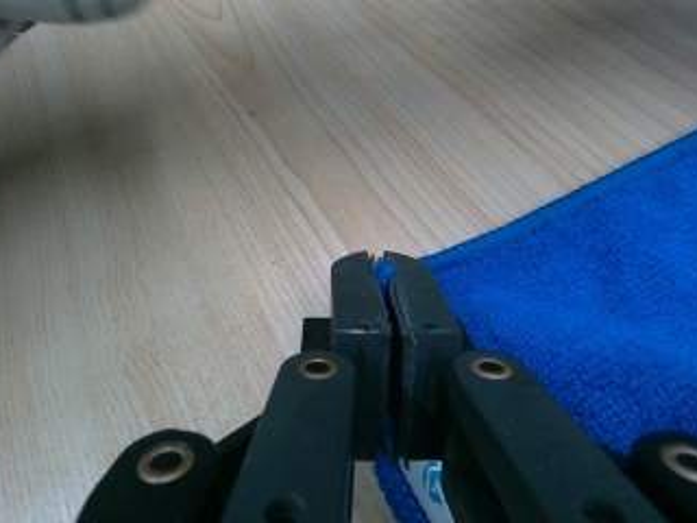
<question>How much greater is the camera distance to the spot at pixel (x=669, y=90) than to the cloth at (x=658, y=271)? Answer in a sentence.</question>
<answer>From the viewpoint, the spot at pixel (x=669, y=90) is farther than the cloth at (x=658, y=271) by approximately 2.1 inches.</answer>
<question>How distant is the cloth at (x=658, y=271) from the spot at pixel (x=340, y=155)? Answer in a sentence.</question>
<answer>The straight-line distance between the spot at pixel (x=340, y=155) and the cloth at (x=658, y=271) is 3.7 inches.</answer>
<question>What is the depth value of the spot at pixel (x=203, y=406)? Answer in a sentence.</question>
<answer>In this image, the depth of the spot at pixel (x=203, y=406) is roughly 4.5 inches.</answer>
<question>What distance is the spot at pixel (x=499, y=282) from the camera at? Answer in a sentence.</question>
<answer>Looking through the camera, the spot at pixel (x=499, y=282) is about 4.5 inches away.</answer>
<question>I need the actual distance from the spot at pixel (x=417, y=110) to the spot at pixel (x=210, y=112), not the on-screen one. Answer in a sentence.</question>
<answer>The actual distance between the spot at pixel (x=417, y=110) and the spot at pixel (x=210, y=112) is close to 3.0 inches.</answer>
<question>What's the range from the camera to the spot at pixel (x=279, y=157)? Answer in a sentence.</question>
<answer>The spot at pixel (x=279, y=157) lies at roughly 6.2 inches from the camera.</answer>
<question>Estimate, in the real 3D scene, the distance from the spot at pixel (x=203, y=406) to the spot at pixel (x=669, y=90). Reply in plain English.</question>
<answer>Straight-line distance, the spot at pixel (x=203, y=406) to the spot at pixel (x=669, y=90): 7.1 inches.</answer>
